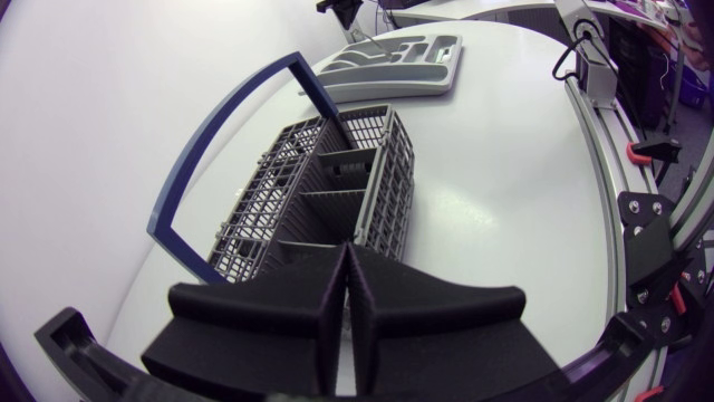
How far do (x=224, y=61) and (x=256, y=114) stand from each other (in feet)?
0.72

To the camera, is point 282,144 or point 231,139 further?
point 231,139

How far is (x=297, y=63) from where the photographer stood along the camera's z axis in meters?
0.23

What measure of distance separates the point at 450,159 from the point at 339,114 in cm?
16.3

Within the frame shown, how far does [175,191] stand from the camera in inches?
4.64

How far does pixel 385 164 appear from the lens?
0.21 m

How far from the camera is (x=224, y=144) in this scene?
0.75 m

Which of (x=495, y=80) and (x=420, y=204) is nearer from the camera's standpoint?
(x=420, y=204)

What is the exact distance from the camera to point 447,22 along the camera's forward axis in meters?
0.72

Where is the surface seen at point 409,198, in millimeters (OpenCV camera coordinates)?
(69, 17, 267)

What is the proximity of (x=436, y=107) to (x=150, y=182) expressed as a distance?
726mm

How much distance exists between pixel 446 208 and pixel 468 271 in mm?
84

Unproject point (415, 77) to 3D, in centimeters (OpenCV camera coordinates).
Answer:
(14.8, -22.3, 49.3)

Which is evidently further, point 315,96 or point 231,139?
point 231,139

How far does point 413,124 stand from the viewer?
410 mm

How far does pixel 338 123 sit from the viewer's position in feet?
0.94

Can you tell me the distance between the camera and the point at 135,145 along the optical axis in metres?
0.50
